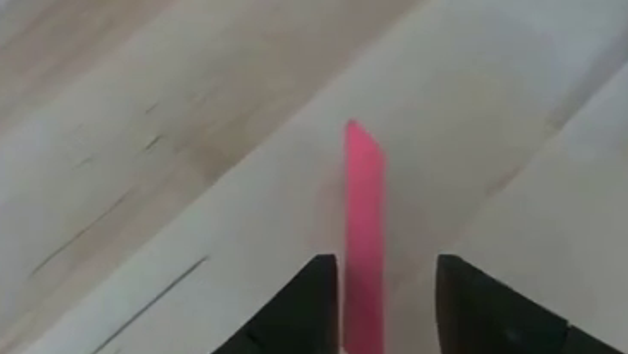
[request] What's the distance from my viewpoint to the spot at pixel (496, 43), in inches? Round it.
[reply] 5 in.
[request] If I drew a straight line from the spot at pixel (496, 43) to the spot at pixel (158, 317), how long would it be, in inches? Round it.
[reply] 4 in.
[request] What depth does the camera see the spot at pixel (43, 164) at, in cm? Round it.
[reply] 13 cm.
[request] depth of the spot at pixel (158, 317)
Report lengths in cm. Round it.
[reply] 12 cm.
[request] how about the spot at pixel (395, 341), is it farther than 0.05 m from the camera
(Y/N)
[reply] Y.
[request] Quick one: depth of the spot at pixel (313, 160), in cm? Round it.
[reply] 13 cm.
